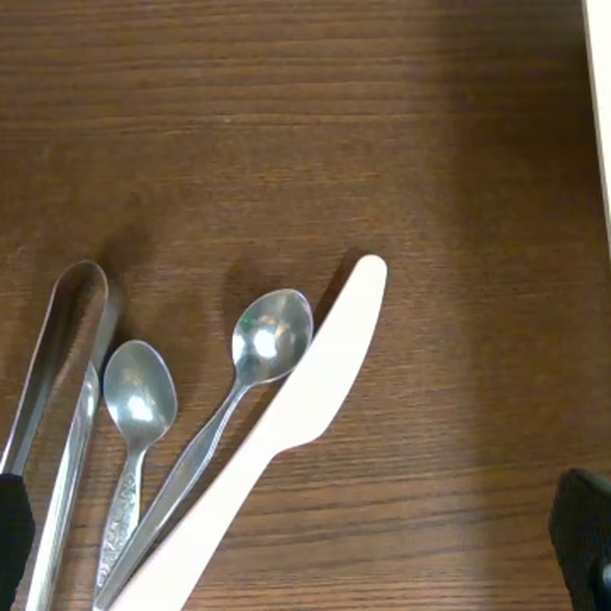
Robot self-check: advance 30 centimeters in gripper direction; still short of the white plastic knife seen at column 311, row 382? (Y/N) N.
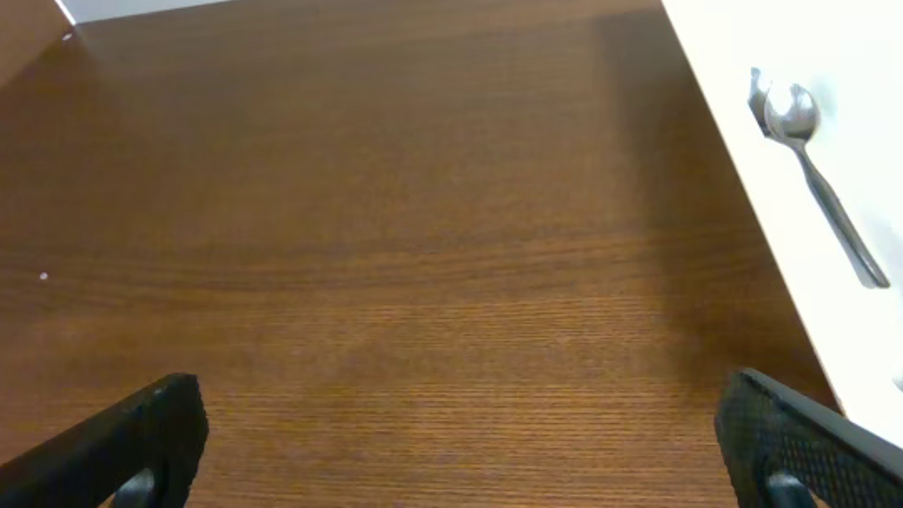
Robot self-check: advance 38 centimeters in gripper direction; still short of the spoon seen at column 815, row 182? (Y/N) N.
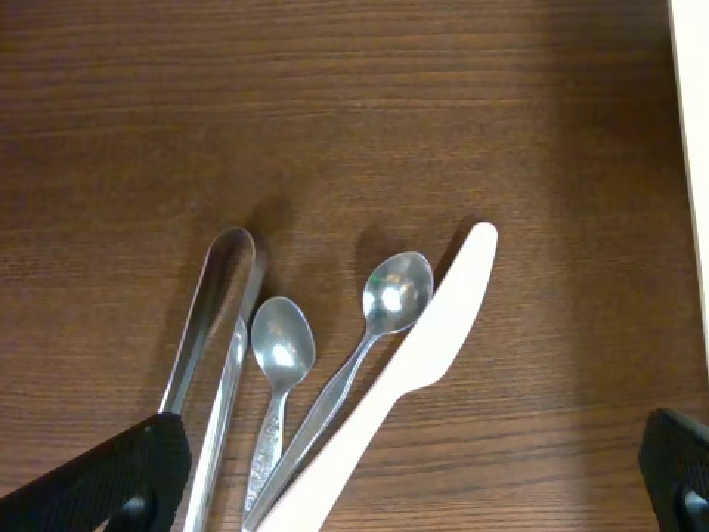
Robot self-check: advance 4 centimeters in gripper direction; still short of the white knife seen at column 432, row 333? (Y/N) Y.
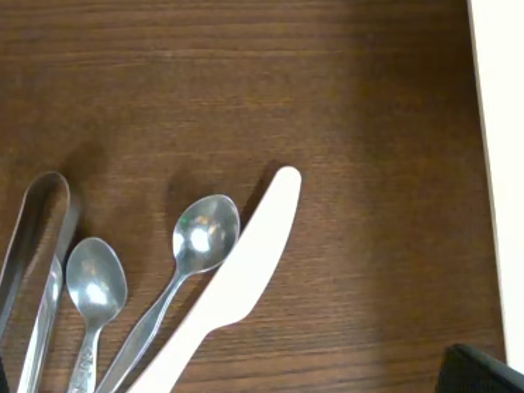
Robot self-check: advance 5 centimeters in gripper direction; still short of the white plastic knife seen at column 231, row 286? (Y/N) Y.
